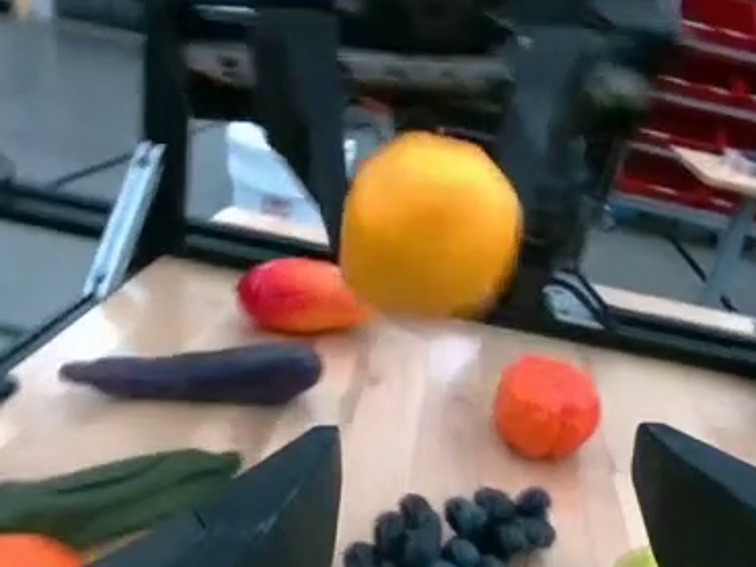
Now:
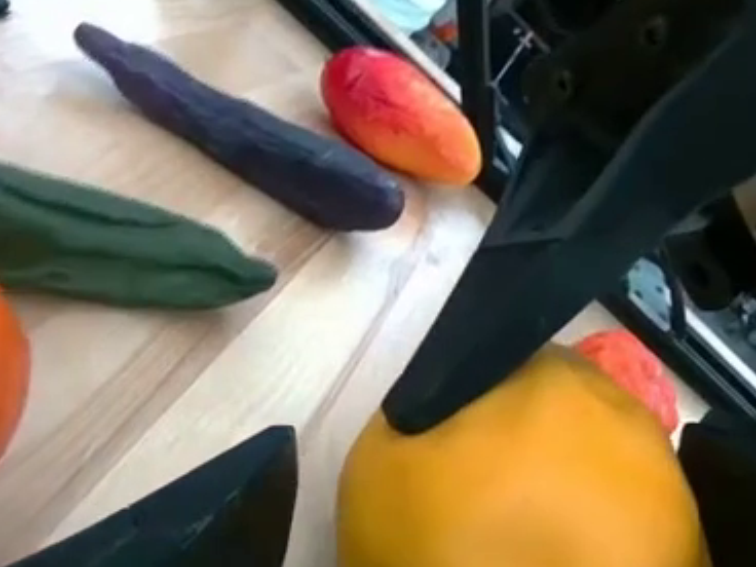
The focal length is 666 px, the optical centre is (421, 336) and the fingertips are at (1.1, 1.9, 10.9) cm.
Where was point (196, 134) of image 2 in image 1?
[163, 392]
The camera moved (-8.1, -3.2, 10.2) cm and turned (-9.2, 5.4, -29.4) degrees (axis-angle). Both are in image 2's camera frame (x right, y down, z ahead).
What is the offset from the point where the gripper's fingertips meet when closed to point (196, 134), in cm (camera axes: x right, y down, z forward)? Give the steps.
Match in image 1: (163, 392)
Lens distortion: small
With the camera's turn undone = (163, 392) rotated by (9.2, -5.4, 29.4) degrees = (120, 131)
Parallax in x = 120 - 196 = -76 px
Pixels from centre = 120 - 421 = -301 px
Depth = (focal length * move right - pixels from centre * move ahead) / parallax = (666 * (-8.1) - (-301) * 10.2) / (-76) = (-5394.6 - (-3070.2)) / (-76) = -2324.4 / (-76) = 30.6 cm
Right of the camera = (x - centre x) * depth / focal length = (196 - 421) * 30.6 / 666 = -10.3 cm
Down from the camera = (y - centre y) * depth / focal length = (134 - 336) * 30.6 / 666 = -9.3 cm
Offset = (right, down, depth) - fingertips = (-10.3, -9.3, 30.6) - (1.1, 1.9, 10.9) = (-11.4, -11.2, 19.7) cm
Between the fingers? no
